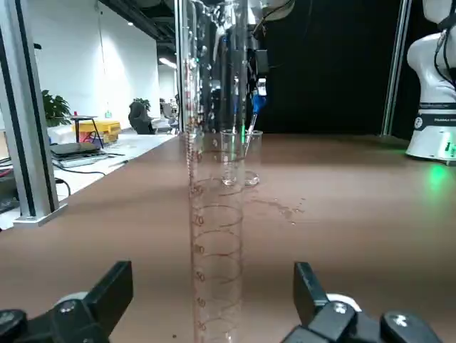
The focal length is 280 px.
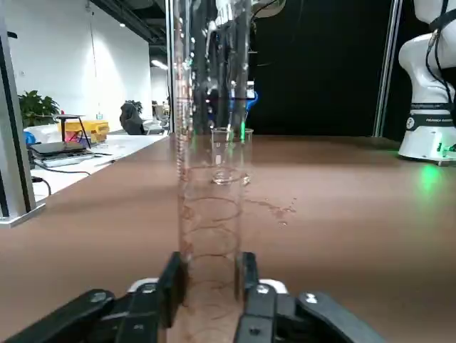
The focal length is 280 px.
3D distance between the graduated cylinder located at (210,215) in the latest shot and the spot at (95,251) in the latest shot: 10.8 inches
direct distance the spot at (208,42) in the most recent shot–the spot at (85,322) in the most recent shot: 4.4 inches
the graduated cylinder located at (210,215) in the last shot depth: 5.0 inches
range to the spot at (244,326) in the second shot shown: 3.1 inches
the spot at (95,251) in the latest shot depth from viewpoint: 13.4 inches
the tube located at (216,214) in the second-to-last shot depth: 5.6 inches
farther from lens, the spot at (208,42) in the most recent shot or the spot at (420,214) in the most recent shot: The spot at (420,214) in the most recent shot
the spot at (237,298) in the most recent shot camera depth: 5.4 inches
